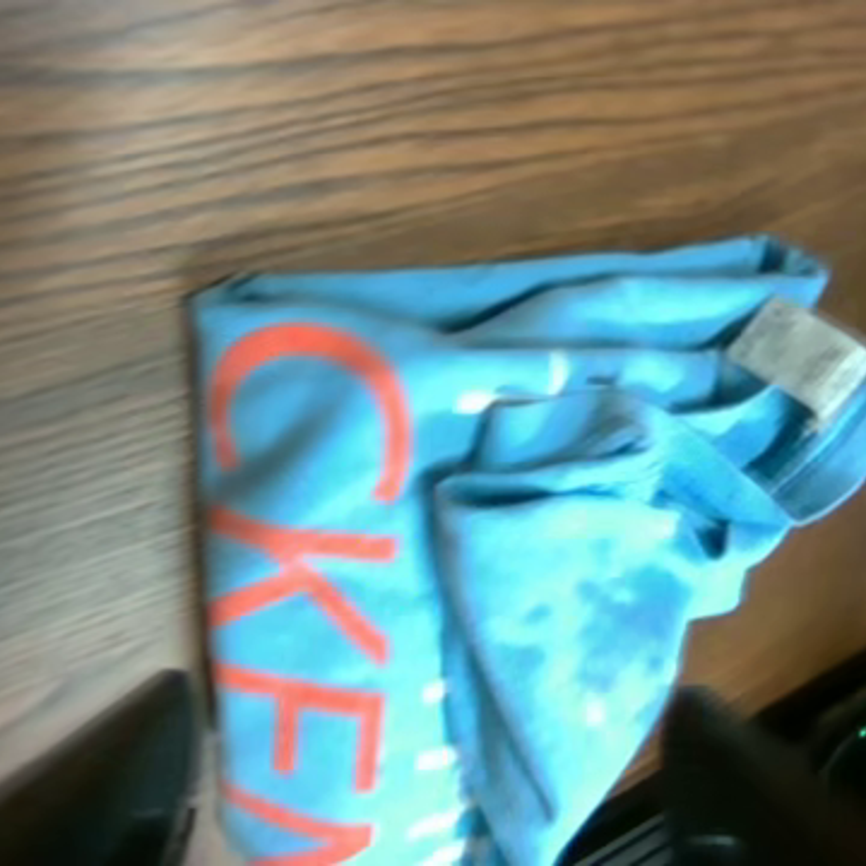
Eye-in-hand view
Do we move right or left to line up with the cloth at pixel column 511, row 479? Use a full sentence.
The side of the gripper that the cloth at pixel column 511, row 479 is on is the right.
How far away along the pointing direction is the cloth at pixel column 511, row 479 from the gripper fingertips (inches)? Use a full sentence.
The axial distance from the jaws to the cloth at pixel column 511, row 479 is 4.1 in.
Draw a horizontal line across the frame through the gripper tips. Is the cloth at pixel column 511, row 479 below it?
No.
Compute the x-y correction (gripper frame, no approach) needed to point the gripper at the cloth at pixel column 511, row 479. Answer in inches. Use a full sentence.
The in-plane displacement from the gripper axis to the cloth at pixel column 511, row 479 amounts to 0.8 in right and 1.1 in down.
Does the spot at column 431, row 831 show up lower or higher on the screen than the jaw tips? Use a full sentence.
The spot at column 431, row 831 is lower in the image.
